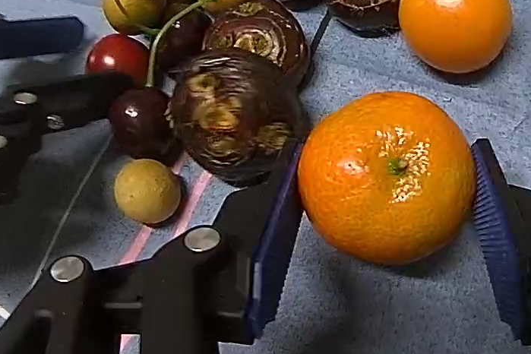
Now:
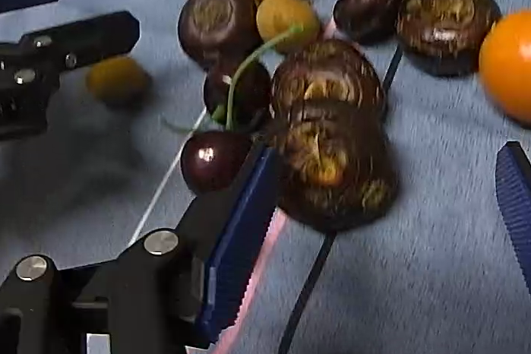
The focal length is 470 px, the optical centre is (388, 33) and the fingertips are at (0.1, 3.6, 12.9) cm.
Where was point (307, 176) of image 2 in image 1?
[207, 123]
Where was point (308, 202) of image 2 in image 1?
[212, 151]
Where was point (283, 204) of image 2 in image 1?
[195, 157]
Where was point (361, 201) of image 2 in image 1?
[261, 145]
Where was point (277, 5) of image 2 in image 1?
out of view
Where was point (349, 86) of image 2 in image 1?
[273, 41]
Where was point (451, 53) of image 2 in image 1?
[373, 8]
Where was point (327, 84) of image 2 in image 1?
[252, 39]
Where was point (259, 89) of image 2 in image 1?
[186, 49]
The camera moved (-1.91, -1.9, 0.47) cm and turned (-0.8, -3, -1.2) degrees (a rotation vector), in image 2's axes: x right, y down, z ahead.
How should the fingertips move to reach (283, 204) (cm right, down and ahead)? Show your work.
Same point in image 1: (195, 157)
Lens distortion: significant, but it mostly cancels in the depth
With the camera's turn undone = (195, 157) rotated by (0.8, 3, 1.2) degrees = (221, 144)
Disparity in x = 221 - 283 = -62 px
Pixels from centre = 221 - 388 = -167 px
Depth = (focal length * move right - pixels from centre * move ahead) / disparity = (470 * (-1.91) - (-167) * 0.47) / (-62) = (-897.7 - (-78.49)) / (-62) = -819.21 / (-62) = 13.2 cm
Right of the camera ~ -3.1 cm
Down from the camera ~ 5.2 cm
From the fingertips = (right, down, depth) - fingertips = (-3.1, 5.2, 13.2) - (0.1, 3.6, 12.9) = (-3.2, 1.6, 0.3) cm
Between the fingers? maybe
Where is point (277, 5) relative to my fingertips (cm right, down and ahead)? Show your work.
Same point in image 1: out of view, so can't triangulate
Depth by eye ~ 19.0 cm
Right of the camera = (x - centre x) * depth / focal length = (277 - 388) * 19.0 / 470 = -4.5 cm
Down from the camera = (y - centre y) * depth / focal length = (5 - 33) * 19.0 / 470 = -1.1 cm
From the fingertips = (right, down, depth) - fingertips = (-4.5, -1.1, 19.0) - (0.1, 3.6, 12.9) = (-4.6, -4.7, 6.1) cm
Between the fingers? no
